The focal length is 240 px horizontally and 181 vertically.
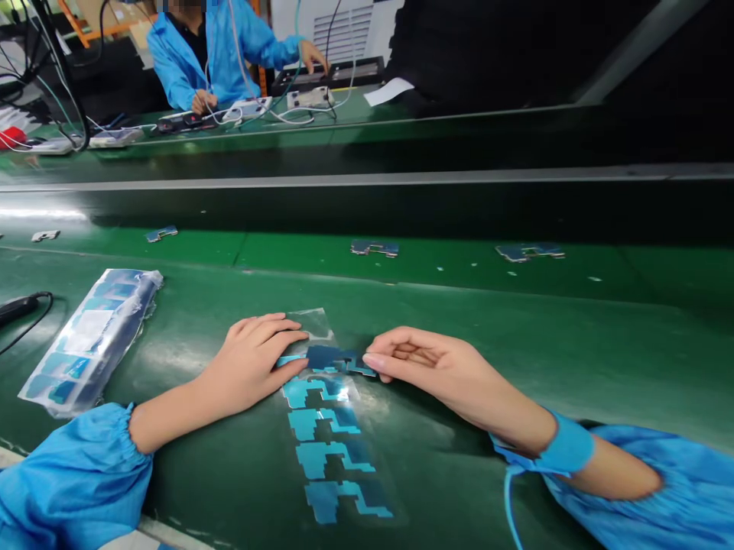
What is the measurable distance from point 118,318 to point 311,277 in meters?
0.29

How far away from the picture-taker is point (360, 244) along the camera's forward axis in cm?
45.4

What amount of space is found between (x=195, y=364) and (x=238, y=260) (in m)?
0.23

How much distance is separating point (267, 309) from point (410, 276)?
21.6cm

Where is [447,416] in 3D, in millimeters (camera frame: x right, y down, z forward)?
(71, 189, 313)

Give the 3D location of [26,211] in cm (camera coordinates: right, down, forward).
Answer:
(-88.2, -25.3, 33.4)

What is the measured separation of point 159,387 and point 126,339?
0.10m

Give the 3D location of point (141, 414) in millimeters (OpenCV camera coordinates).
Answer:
(-203, 188, 168)

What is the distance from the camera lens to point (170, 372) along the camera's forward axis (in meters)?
0.23

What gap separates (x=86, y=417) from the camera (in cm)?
14.3

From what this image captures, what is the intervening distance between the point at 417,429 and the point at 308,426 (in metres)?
0.10

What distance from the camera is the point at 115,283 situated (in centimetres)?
24.9

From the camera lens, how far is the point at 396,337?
0.919 feet

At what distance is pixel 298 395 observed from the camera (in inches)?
10.59

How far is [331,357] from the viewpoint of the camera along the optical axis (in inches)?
10.13

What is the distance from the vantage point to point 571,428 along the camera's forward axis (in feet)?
0.91

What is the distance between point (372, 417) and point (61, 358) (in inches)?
14.98

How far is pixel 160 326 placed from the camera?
261 millimetres
